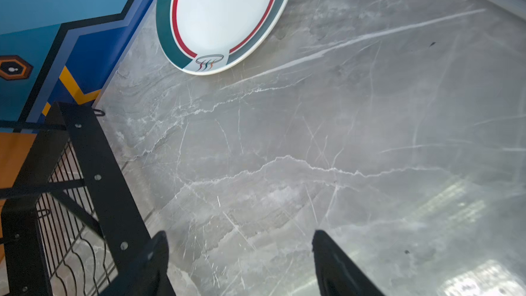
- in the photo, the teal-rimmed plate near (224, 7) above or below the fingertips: above
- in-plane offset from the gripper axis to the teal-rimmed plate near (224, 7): left by 1.0 in and up by 4.1 in
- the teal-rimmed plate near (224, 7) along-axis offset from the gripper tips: 9.3 in
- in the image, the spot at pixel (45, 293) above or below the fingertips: below
